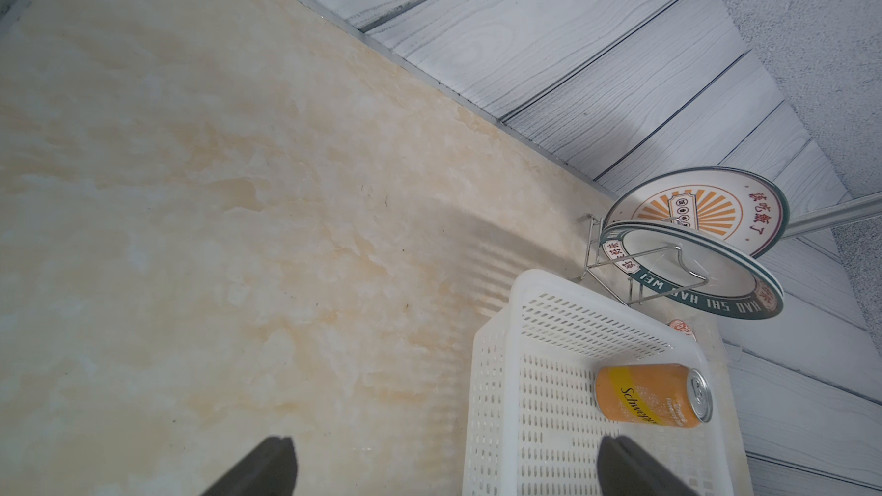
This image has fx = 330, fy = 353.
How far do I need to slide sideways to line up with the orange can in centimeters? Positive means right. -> 24.0
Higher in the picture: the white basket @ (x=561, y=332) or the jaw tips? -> The white basket @ (x=561, y=332).
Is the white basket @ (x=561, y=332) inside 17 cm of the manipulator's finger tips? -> Nope.
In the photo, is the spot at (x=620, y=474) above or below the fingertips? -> Below.
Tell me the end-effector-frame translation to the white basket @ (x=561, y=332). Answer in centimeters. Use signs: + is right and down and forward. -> (14.3, 15.6, 23.8)
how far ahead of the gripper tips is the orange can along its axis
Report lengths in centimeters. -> 20.3
